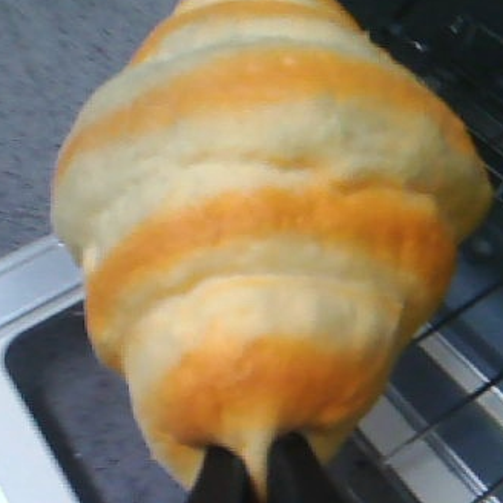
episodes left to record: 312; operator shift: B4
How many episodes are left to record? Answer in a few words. 312 episodes
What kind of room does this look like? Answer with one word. Kitchen
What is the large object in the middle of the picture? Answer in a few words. A spiral bread roll
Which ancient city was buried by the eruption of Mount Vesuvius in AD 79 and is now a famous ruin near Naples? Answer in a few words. Pompeii
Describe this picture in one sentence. A golden-brown and pale spiral bread roll is held by dark gripper fingers above a wire rack and a silver-rimmed object, with a grey speckled surface behind.
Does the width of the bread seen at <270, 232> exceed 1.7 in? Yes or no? yes
